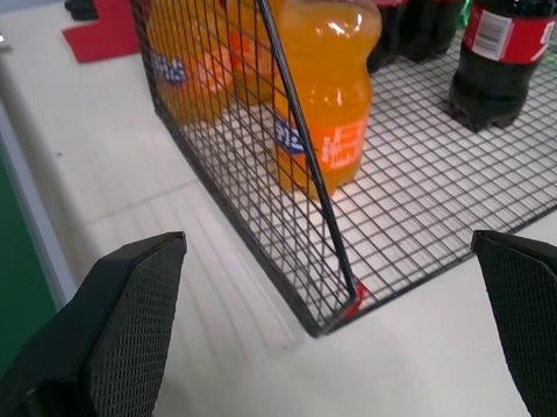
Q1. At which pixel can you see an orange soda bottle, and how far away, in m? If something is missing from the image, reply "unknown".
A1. (323, 72), 0.253m

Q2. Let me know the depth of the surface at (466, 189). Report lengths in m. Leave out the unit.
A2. 0.328

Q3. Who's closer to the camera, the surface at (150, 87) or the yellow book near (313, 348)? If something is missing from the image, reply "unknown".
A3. unknown

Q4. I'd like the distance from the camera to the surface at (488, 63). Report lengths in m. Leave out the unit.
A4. 0.334

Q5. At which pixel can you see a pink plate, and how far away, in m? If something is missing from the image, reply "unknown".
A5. unknown

